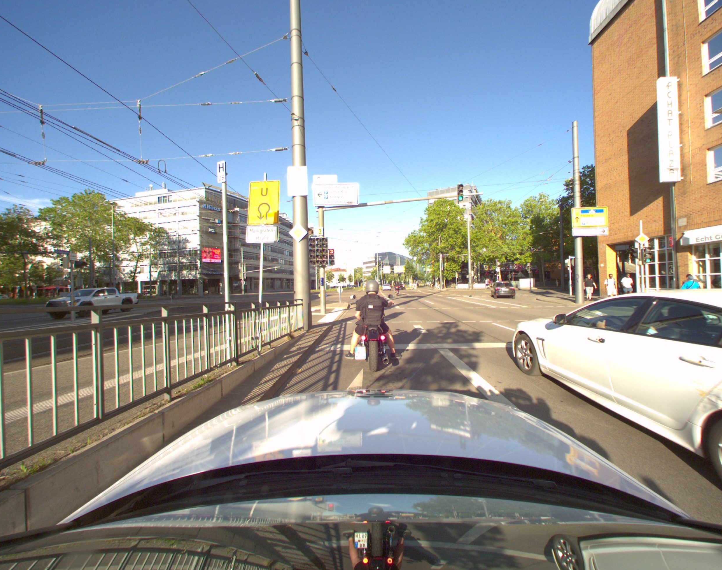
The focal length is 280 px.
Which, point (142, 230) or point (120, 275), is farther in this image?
point (120, 275)

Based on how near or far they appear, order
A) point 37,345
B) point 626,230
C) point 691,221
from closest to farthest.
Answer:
1. point 37,345
2. point 691,221
3. point 626,230

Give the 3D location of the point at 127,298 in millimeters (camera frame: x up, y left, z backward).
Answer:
(-964, 17130, -21161)

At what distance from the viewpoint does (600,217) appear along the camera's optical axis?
57.4 ft

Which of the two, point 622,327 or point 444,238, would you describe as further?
point 444,238

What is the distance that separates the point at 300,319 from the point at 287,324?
1.40m

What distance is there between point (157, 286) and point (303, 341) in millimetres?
77585

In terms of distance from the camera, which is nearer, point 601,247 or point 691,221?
point 691,221

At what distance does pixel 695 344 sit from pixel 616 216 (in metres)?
23.9

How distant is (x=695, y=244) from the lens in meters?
14.9

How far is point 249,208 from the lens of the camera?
550cm

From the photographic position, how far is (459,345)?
680 cm

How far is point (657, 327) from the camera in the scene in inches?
97.8

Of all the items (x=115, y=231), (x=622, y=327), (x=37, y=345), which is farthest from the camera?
(x=115, y=231)

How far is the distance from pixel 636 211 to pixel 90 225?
74.5 meters

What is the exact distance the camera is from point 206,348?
355cm

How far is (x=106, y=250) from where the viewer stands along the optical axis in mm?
51912

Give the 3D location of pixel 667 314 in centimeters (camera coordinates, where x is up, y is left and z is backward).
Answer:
(-27, -280, -253)

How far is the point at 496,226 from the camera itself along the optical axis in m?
58.9

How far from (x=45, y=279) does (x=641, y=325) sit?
4654 inches

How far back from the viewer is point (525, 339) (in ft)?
15.1

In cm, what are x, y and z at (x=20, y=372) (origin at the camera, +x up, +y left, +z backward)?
(-126, 496, -424)

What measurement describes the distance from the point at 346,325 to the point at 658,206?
20461mm
